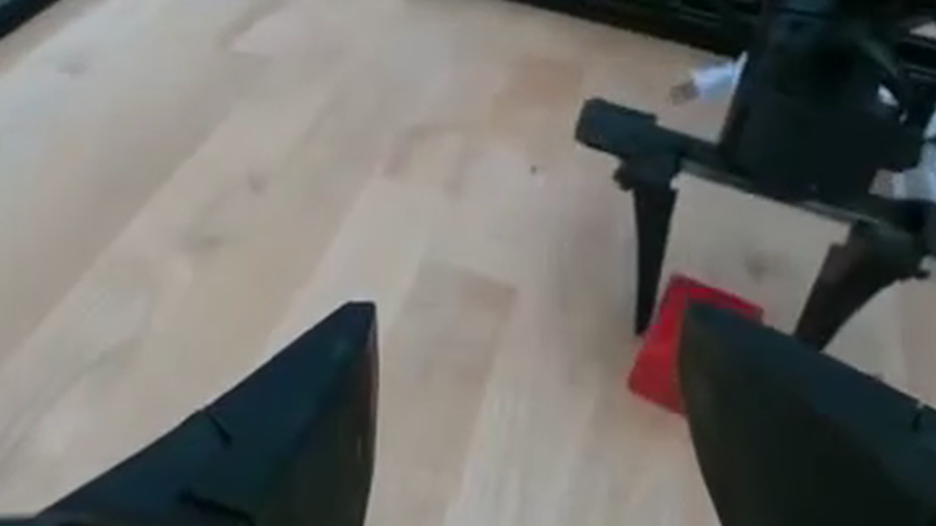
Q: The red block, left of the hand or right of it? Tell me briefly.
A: The red block? right.
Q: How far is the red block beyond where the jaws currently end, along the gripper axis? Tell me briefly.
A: Around 21.7 cm forward.
